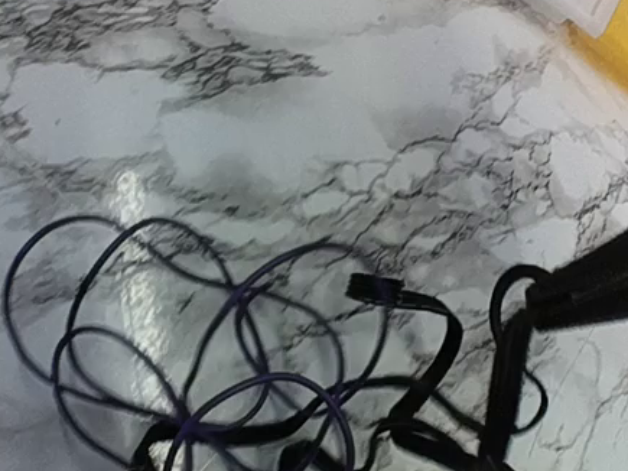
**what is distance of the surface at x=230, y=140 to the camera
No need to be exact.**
Depth: 17 centimeters.

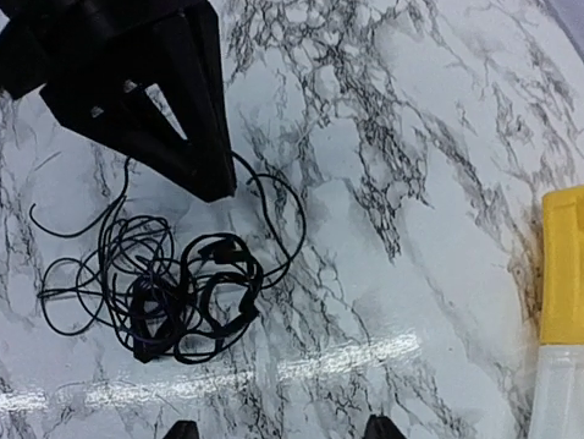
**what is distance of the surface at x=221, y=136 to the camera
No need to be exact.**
Depth: 16 centimeters.

